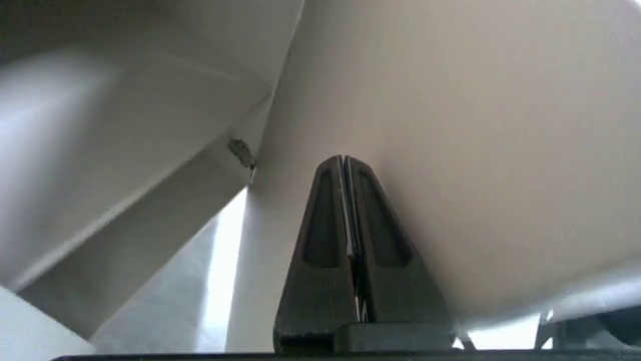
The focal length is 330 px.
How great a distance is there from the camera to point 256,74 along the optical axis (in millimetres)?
507

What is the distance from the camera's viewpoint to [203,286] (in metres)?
0.738

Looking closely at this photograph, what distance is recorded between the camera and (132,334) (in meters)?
0.647

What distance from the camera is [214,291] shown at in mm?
737

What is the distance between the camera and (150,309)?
68.2 cm

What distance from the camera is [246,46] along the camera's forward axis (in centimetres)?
47.7

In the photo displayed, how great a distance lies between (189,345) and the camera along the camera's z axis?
0.663 m

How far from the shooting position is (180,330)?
0.675 metres
